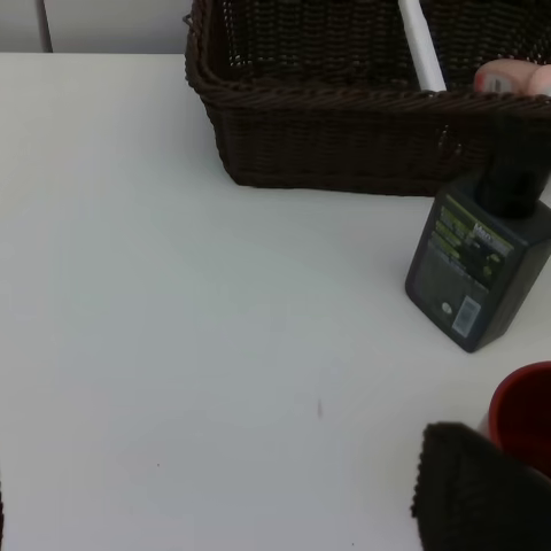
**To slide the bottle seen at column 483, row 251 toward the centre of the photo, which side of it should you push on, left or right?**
right

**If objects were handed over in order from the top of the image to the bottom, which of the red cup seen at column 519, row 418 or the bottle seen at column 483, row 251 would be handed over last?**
the red cup

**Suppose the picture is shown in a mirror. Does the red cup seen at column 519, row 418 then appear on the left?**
yes

